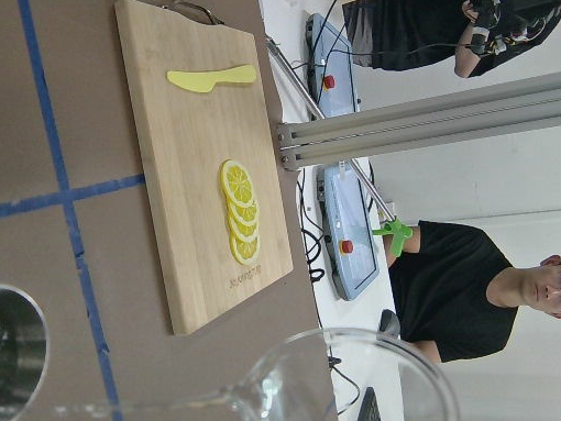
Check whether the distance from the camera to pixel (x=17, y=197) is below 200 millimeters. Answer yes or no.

no

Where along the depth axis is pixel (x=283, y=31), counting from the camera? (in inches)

about 40.4 inches

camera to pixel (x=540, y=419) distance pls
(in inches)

about 89.8 inches

